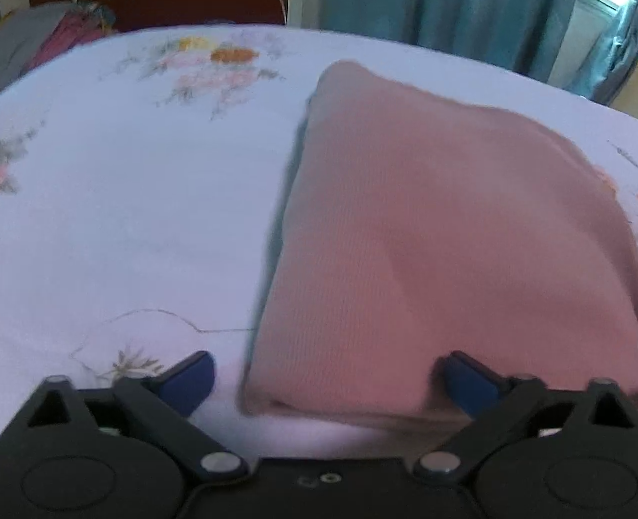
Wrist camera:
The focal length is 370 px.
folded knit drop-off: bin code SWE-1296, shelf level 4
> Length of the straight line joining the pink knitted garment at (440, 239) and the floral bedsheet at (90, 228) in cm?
18.5 cm
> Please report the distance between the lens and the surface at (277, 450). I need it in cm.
12.1 cm
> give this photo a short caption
folded pink fabric on a floral sheet
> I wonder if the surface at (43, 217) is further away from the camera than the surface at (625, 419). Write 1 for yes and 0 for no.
1
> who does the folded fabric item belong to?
i can't tell who owns it from a photo.
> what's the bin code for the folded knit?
SWE-1296
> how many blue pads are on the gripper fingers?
two
